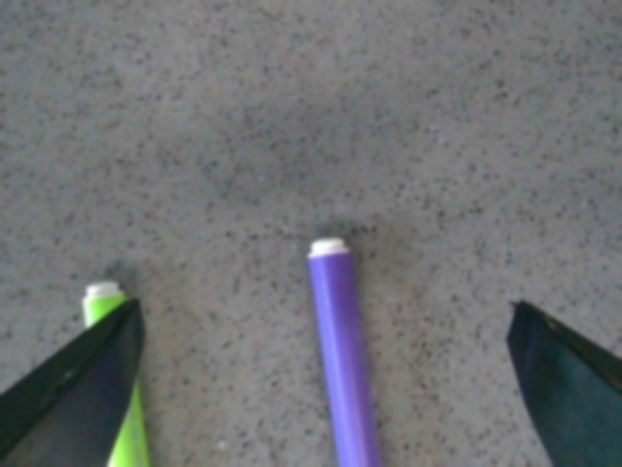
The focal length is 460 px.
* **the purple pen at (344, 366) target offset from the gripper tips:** 0.5 in right, then 2.0 in down, then 1.3 in forward
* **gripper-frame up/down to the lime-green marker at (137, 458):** 3.4 in down
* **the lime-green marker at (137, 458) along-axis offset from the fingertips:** 0.9 in
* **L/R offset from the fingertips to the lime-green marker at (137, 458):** 2.4 in left
